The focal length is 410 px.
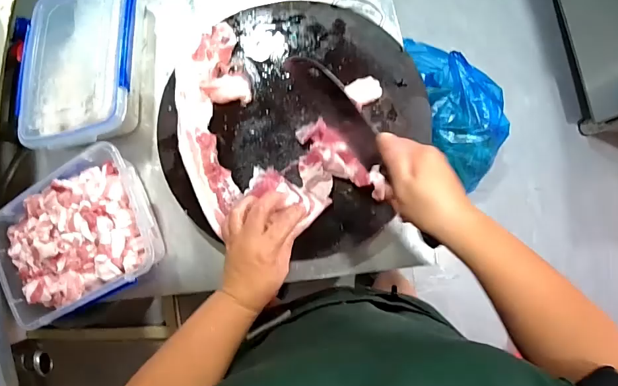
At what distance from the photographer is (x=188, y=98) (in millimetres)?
486

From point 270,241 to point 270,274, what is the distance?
39 mm

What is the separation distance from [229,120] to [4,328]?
453mm

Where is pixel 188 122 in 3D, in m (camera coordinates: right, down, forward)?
(-0.147, -0.090, 0.482)

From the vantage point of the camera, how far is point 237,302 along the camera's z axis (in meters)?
0.415

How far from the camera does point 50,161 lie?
1.784 ft

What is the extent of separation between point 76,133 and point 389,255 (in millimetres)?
445

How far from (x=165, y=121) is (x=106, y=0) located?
210 millimetres

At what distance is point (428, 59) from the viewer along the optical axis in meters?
1.202

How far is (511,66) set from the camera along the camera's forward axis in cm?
129.2

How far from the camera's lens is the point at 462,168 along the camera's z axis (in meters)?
1.065

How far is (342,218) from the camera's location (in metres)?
0.490

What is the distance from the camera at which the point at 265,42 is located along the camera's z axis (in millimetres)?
512

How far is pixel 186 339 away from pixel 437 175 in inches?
11.18

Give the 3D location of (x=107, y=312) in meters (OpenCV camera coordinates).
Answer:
(-0.682, 0.381, 1.207)

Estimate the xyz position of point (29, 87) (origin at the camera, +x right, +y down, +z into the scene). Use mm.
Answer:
(-391, -168, 467)

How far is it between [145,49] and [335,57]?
293 millimetres

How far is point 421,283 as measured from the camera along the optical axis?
3.853ft
